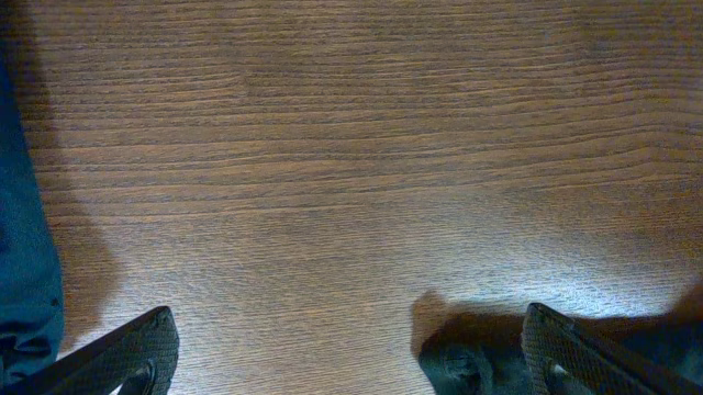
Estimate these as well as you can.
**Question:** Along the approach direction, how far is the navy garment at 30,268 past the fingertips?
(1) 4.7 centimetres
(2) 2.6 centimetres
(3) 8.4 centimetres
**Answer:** (1) 4.7 centimetres

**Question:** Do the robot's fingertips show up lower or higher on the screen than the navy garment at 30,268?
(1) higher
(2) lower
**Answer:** (2) lower

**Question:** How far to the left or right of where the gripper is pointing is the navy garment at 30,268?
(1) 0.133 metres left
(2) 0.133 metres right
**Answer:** (1) 0.133 metres left

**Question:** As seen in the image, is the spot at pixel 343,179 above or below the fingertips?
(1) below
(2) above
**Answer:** (2) above

